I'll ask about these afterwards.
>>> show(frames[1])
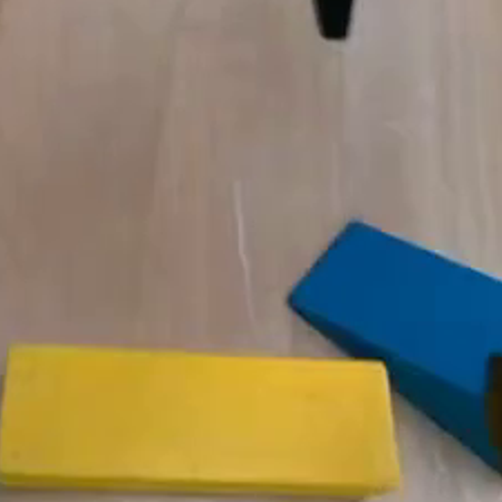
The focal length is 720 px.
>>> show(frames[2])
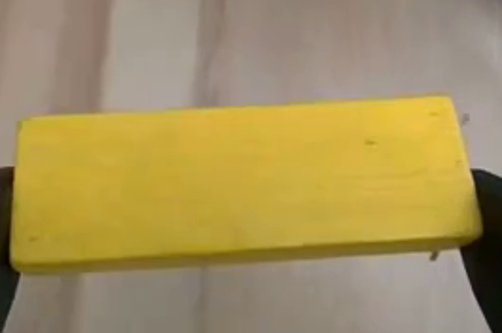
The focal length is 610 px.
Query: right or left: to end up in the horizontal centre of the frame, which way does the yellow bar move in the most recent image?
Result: left
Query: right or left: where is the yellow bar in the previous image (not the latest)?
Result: left
